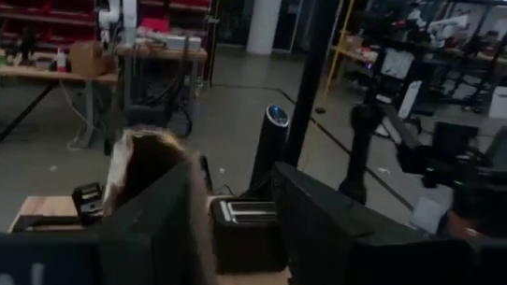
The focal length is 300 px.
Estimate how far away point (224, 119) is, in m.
4.081
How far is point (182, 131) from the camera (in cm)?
358.9
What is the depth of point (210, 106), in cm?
442.5
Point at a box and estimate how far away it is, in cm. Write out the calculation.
Pixel: (92, 64)
Endpoints: (70, 59), (115, 59)
Apparent size = 115 − 70 = 45 px
Actual size ≈ 39.3 cm
Distance from the camera = focal length × actual size / apparent size = 300 × 39.3 / 45 = 262.0 cm
